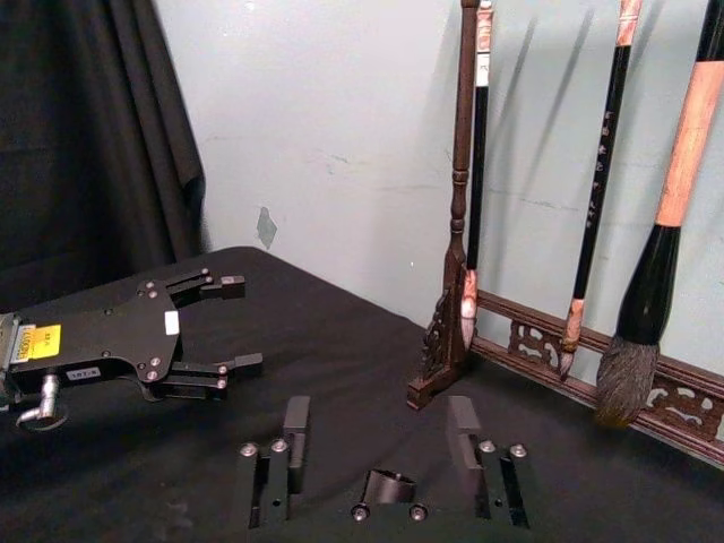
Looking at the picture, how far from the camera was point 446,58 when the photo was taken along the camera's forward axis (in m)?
0.403

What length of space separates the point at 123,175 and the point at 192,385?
706 millimetres

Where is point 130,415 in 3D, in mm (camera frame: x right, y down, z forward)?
(-215, 135, 415)

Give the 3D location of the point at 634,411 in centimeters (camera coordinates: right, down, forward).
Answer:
(17.5, 8.9, 28.1)

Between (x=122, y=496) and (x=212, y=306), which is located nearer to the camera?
(x=122, y=496)

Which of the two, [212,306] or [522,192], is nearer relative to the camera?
[522,192]

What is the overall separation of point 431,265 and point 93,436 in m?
0.369

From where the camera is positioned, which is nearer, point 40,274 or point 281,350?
point 281,350

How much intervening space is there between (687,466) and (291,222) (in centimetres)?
55.7

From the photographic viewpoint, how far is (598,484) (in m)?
0.320

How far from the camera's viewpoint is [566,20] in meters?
0.313

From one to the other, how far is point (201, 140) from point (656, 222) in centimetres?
80.3

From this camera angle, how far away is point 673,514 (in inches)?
11.68

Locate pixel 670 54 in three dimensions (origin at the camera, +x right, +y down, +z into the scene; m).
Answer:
(0.194, -0.135, 0.275)

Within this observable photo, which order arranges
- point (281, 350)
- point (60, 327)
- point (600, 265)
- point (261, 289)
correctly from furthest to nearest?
1. point (261, 289)
2. point (281, 350)
3. point (600, 265)
4. point (60, 327)

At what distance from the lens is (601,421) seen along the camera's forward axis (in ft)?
0.982

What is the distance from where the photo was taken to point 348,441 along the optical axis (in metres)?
0.373

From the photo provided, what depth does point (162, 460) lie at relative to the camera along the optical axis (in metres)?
0.363

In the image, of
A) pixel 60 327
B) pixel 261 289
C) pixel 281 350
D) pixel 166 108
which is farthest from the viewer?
pixel 166 108

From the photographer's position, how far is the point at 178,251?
3.050 ft

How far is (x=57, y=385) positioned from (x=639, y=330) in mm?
349

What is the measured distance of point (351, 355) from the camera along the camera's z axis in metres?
0.485

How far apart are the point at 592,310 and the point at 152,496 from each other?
0.376 meters
